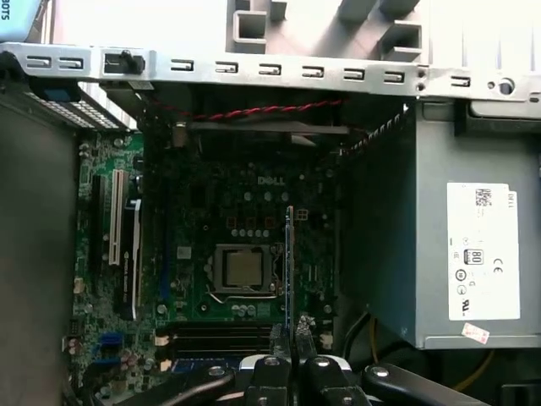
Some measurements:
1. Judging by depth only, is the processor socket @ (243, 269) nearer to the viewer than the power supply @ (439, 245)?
Nope.
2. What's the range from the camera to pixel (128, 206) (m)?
0.249 meters.
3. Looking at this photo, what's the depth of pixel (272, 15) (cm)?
33.6 centimeters.
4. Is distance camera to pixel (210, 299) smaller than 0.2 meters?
Nope.
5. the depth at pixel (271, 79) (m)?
0.170 meters.
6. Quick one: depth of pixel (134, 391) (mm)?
305 millimeters.
